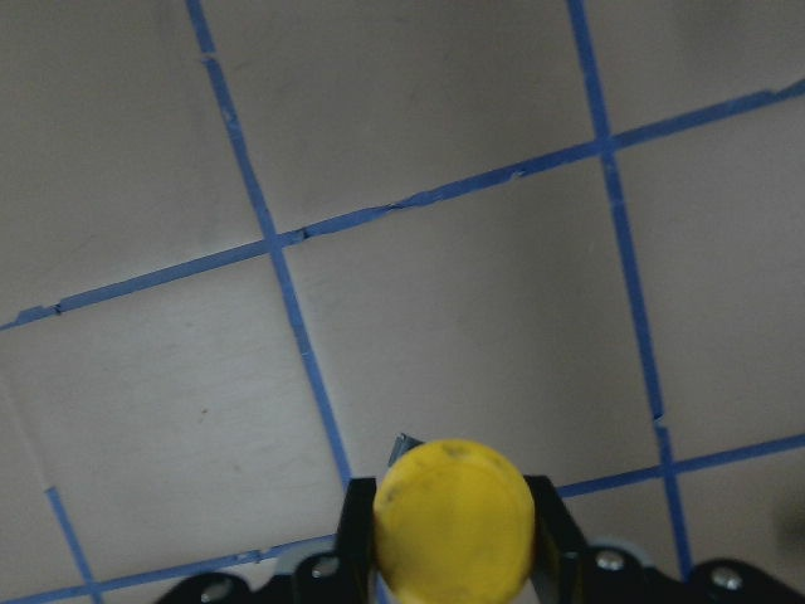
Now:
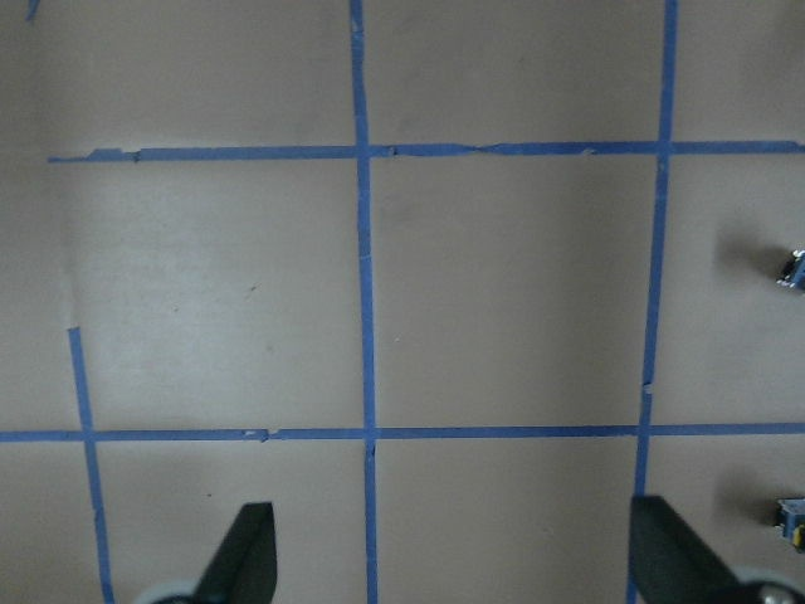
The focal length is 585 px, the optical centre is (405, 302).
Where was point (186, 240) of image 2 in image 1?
[127, 378]
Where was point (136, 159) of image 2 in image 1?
[58, 311]
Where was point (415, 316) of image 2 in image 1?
[379, 401]
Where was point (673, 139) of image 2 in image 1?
[613, 131]
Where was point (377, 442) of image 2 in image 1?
hidden
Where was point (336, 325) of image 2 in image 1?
[299, 429]
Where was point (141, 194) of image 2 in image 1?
[72, 343]
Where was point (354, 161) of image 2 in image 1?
[267, 256]
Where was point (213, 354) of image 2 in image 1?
[186, 485]
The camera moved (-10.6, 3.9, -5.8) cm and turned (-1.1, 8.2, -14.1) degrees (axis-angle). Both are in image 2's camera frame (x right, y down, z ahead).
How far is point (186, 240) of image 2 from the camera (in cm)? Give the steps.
Match in image 1: (127, 378)
Lens distortion: small
With the camera's turn undone = (127, 378) rotated by (1.1, -8.2, 14.1) degrees = (7, 286)
Shift in x = 7 - 186 = -179 px
Pixels from centre = 7 - 405 = -398 px
Depth = (focal length * move right - pixels from centre * move ahead) / shift = (585 * (-10.6) - (-398) * (-5.8)) / (-179) = (-6201 - 2308.4) / (-179) = -8509.4 / (-179) = 47.5 cm
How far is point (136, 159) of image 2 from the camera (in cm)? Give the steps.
Match in image 1: (58, 311)
Lens distortion: small
With the camera's turn undone = (58, 311) rotated by (1.1, -8.2, 14.1) degrees = (-55, 195)
Shift in x = -55 - 136 = -191 px
Pixels from centre = -55 - 405 = -460 px
Depth = (focal length * move right - pixels from centre * move ahead) / shift = (585 * (-10.6) - (-460) * (-5.8)) / (-191) = (-6201 - 2668) / (-191) = -8869 / (-191) = 46.4 cm
